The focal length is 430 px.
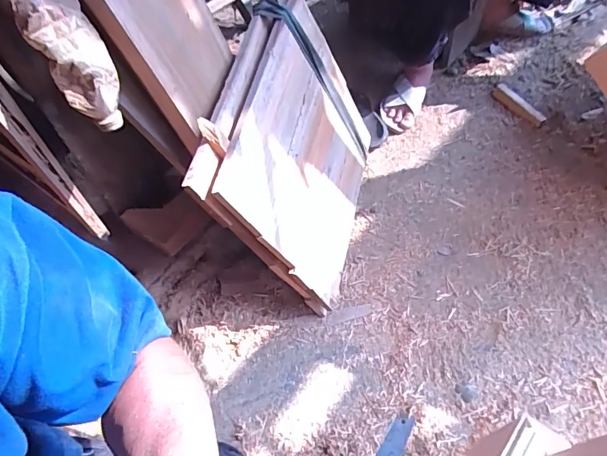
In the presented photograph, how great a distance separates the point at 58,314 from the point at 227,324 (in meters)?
0.553

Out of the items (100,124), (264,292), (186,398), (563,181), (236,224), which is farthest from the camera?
(563,181)

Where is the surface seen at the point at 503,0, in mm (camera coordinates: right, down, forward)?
(551, -619, 1219)

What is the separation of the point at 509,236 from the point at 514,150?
0.265 metres

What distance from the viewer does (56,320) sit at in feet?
0.930

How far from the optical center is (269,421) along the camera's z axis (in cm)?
73.9

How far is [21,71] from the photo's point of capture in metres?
0.570

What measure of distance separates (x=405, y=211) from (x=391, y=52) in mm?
478

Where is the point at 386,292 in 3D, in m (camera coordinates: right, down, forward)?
(0.172, 0.135, 0.879)

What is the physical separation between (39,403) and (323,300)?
54.7 centimetres

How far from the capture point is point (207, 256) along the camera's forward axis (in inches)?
35.06

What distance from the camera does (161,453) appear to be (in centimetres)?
26.6

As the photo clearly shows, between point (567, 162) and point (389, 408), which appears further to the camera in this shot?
point (567, 162)

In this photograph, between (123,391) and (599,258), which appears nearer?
(123,391)

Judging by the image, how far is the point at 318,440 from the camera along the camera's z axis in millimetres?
711

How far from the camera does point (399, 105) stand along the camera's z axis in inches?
44.10

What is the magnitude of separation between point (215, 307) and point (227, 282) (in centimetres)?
5.8

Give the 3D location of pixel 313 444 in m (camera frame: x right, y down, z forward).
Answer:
(0.018, 0.368, 0.708)

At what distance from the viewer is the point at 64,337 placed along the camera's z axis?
0.935 feet

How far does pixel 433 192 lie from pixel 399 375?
43.6cm

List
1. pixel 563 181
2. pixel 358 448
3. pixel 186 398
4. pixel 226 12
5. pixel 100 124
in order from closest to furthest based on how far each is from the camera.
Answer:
pixel 186 398 → pixel 100 124 → pixel 358 448 → pixel 563 181 → pixel 226 12

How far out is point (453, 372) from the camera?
0.775 m

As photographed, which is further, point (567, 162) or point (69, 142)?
point (567, 162)
